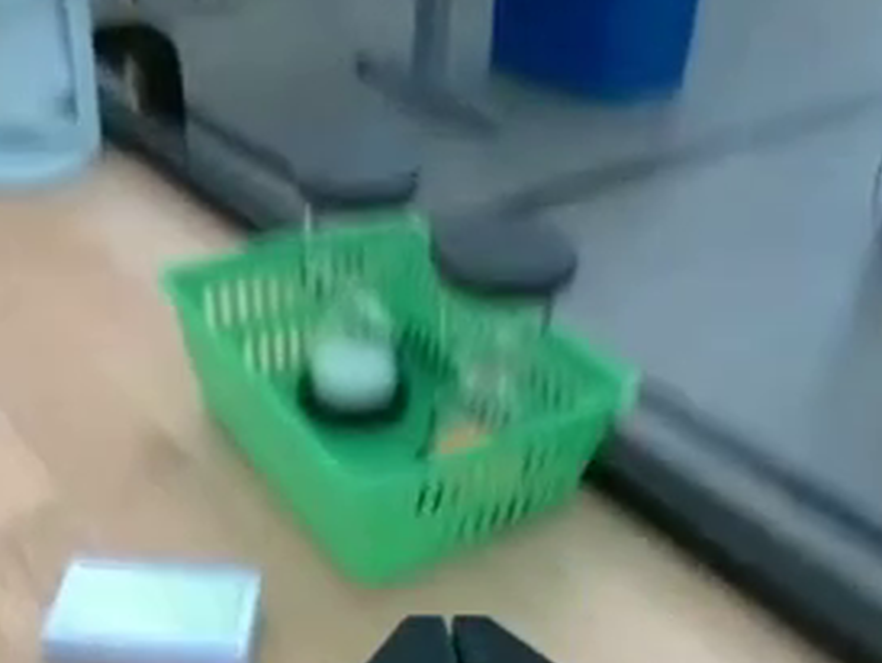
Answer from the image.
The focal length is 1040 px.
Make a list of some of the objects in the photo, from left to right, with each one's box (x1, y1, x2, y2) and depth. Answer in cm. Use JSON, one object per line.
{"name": "green plastic basket", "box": [164, 216, 634, 583], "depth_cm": 31.6}
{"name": "clear hourglass", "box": [293, 138, 418, 425], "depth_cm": 41.1}
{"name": "clear hourglass", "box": [431, 216, 576, 454], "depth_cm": 31.4}

